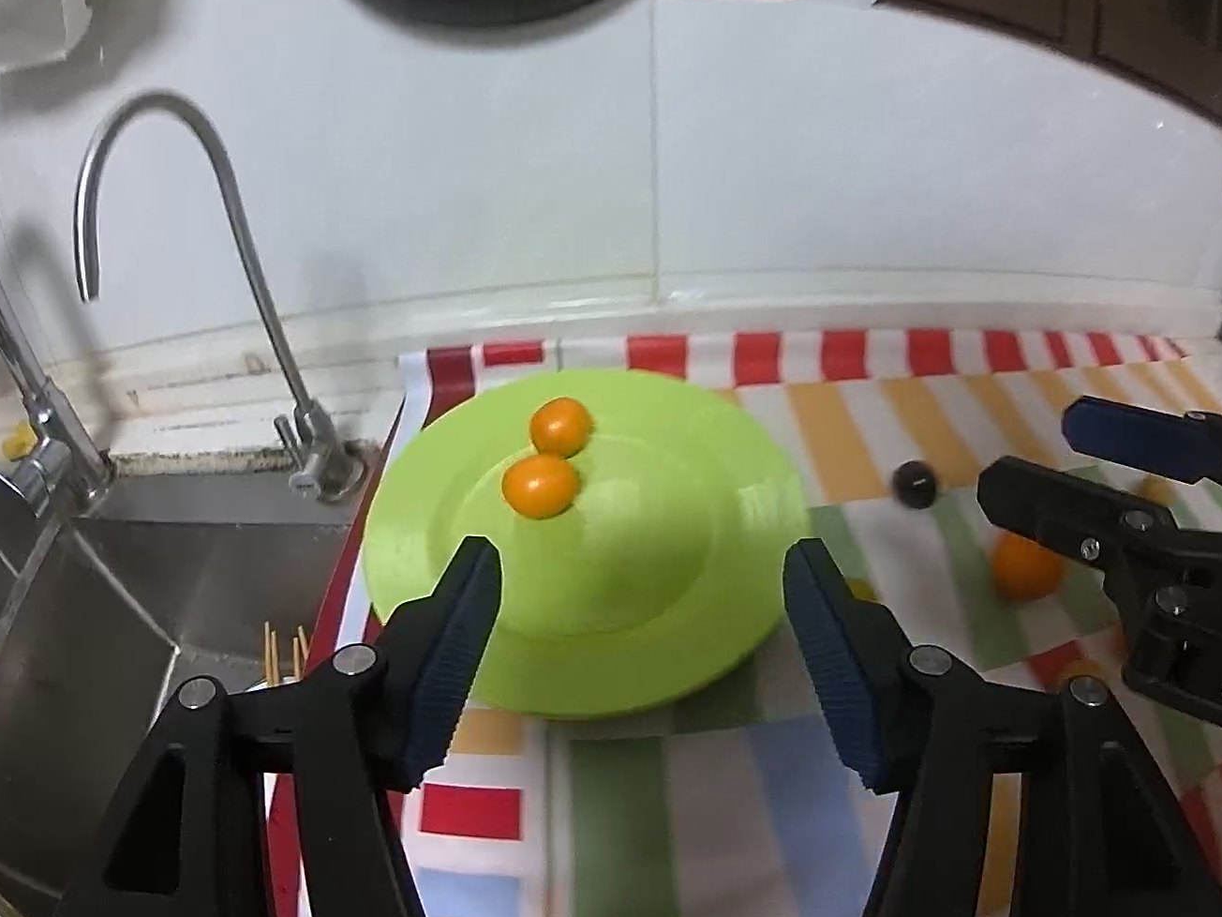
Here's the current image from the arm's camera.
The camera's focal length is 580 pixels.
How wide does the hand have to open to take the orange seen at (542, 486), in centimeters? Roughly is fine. 4
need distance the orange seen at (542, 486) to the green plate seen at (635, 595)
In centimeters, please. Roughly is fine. 7
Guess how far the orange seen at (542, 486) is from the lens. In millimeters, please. 284
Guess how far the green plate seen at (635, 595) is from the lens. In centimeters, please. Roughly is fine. 25
